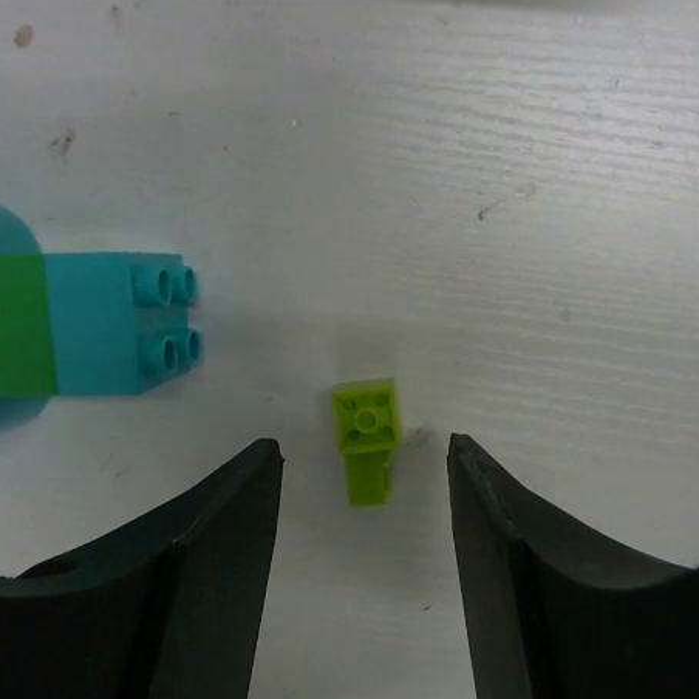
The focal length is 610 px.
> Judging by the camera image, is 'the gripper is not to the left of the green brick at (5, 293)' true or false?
true
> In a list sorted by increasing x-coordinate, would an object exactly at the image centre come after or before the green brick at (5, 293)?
after
